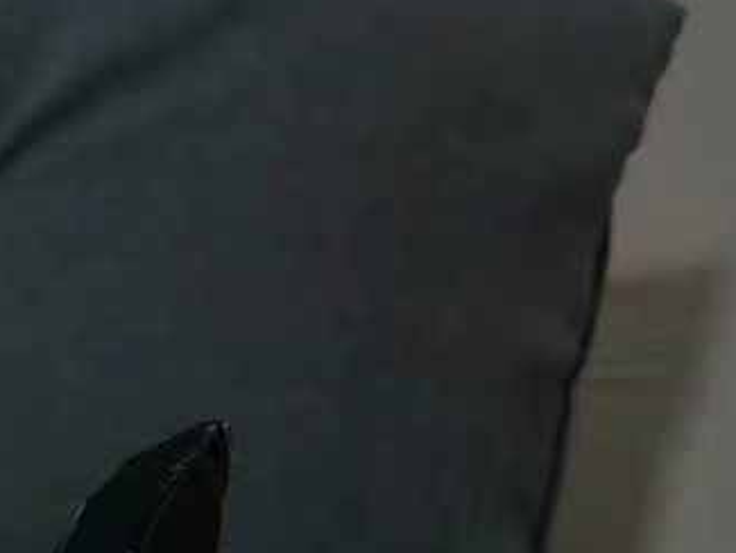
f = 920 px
Prompt: Could you tell me how far apart the spot at pixel (229, 12) and the spot at pixel (329, 495) really are?
1: 199 millimetres
2: 414 millimetres
3: 287 millimetres
4: 138 millimetres
Response: 4

Prompt: Which is nearer to the camera, would you say: the spot at pixel (295, 19) or the spot at pixel (309, 345)?
1: the spot at pixel (295, 19)
2: the spot at pixel (309, 345)
Response: 2

Prompt: Measure the spot at pixel (309, 345) to the spot at pixel (415, 141), straight line.
1: 20 millimetres
2: 36 millimetres
3: 65 millimetres
Response: 3

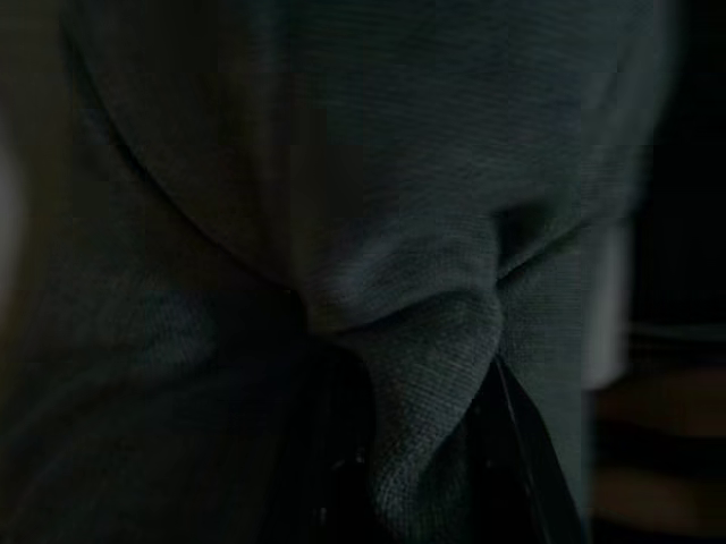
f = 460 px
Prompt: Could you tell me how far apart the spot at pixel (547, 230) and the spot at pixel (45, 313) really are?
1: 151 millimetres
2: 44 millimetres
3: 66 millimetres
4: 100 millimetres
Response: 4

Prompt: Which is nearer to the camera, would you say: the spot at pixel (45, 313) or the spot at pixel (438, 138)?
1: the spot at pixel (45, 313)
2: the spot at pixel (438, 138)
Response: 2

Prompt: Measure the spot at pixel (438, 138) to the spot at pixel (264, 381), straight line.
1: 36 millimetres
2: 57 millimetres
3: 139 millimetres
4: 89 millimetres
Response: 2

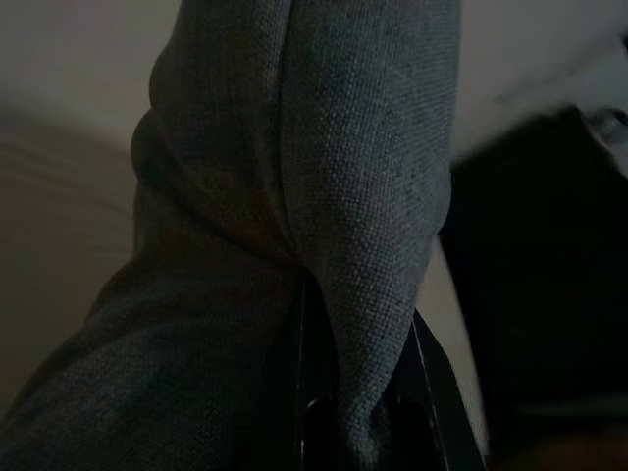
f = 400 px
Prompt: Could you tell me how far apart the spot at pixel (198, 82) and the spot at pixel (563, 287) really are?
1: 447 millimetres
2: 974 millimetres
Response: 2

Prompt: Which is nearer to the camera, would you say: the spot at pixel (208, 127) or the spot at pixel (563, 287)?
1: the spot at pixel (208, 127)
2: the spot at pixel (563, 287)
Response: 1

Prompt: Measure the spot at pixel (208, 127) to the spot at pixel (264, 188), straight line.
Response: 21 millimetres

